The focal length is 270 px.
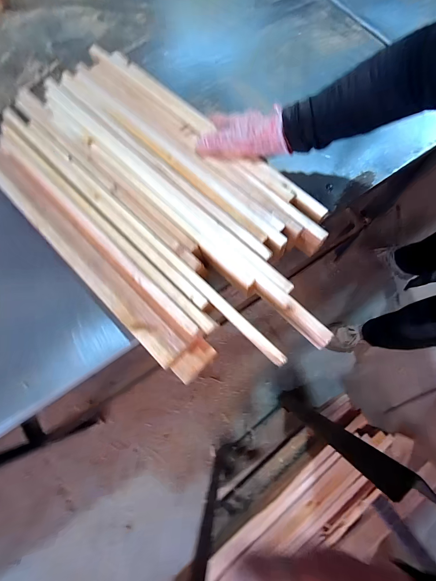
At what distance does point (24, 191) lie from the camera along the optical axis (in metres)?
0.454

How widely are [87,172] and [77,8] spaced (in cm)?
50.9

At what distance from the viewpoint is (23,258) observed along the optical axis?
0.542m

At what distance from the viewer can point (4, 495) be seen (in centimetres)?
94.6

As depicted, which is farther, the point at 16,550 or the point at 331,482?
the point at 16,550

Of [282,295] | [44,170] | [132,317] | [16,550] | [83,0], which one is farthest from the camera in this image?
[16,550]

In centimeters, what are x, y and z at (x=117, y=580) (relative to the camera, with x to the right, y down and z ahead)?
(-31.8, 93.7, 92.9)

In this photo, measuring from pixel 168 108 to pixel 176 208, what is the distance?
0.637 feet

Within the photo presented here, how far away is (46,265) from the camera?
564mm

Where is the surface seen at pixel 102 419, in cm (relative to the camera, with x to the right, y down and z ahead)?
(-42.8, 48.3, 106.2)

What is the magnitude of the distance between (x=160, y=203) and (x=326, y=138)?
10.25 inches

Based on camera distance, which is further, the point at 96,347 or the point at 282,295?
the point at 96,347

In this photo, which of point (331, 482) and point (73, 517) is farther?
point (73, 517)

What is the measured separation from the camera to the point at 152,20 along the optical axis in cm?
60.2

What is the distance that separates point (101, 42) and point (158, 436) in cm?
117.3

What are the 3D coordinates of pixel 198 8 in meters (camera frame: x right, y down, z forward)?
(-0.039, -0.631, 0.589)

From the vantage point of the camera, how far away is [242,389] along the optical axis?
1063 millimetres

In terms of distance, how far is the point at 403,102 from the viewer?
32.3 centimetres

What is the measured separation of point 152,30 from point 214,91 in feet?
0.755

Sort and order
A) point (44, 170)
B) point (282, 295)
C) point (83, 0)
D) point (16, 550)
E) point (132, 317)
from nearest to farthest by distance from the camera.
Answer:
point (282, 295) < point (132, 317) < point (44, 170) < point (83, 0) < point (16, 550)

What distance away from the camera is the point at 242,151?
15.96 inches

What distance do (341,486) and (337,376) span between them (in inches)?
23.10

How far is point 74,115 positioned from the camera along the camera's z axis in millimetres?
461
